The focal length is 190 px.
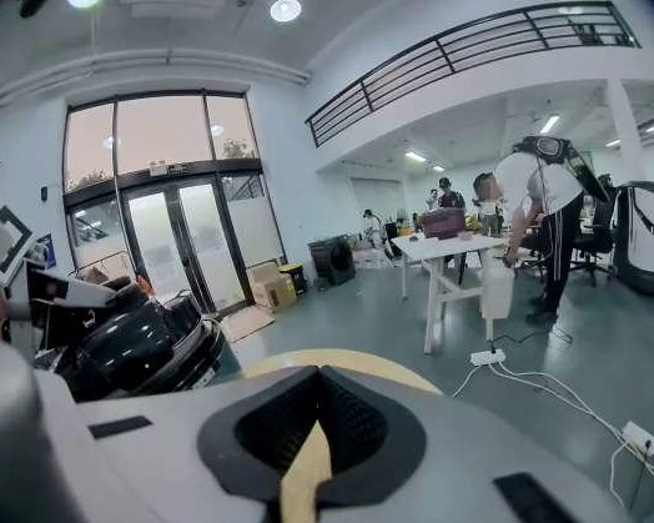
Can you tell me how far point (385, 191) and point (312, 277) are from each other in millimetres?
4152

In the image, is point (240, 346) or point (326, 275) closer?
point (240, 346)

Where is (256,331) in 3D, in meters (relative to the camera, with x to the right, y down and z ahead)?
(-0.906, 0.891, 2.228)

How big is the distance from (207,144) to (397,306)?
403.1 centimetres

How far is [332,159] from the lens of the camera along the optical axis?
3.664 metres

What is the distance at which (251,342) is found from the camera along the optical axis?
195.6cm

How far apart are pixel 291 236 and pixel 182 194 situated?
207.6 centimetres

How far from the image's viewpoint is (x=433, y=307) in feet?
3.637

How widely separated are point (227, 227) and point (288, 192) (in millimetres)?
1370

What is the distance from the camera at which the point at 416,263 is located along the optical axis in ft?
11.373

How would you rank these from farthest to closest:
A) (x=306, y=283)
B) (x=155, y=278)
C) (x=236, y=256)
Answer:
1. (x=306, y=283)
2. (x=236, y=256)
3. (x=155, y=278)

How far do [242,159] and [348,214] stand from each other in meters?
2.756

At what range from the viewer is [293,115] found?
12.026ft

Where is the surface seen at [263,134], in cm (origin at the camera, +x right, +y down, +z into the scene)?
(-121.8, -252.3, 324.9)

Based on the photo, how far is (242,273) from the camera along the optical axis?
3175mm

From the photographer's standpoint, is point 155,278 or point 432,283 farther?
point 155,278

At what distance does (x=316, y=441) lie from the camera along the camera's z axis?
0.213 metres

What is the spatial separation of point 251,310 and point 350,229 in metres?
3.055

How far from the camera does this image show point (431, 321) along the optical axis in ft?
3.728

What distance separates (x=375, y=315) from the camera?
6.459 ft

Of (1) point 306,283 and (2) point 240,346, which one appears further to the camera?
(1) point 306,283

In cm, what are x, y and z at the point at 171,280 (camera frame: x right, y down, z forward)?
(-242.2, 25.9, 242.6)

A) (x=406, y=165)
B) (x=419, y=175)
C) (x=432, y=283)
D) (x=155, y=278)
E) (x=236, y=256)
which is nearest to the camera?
(x=432, y=283)
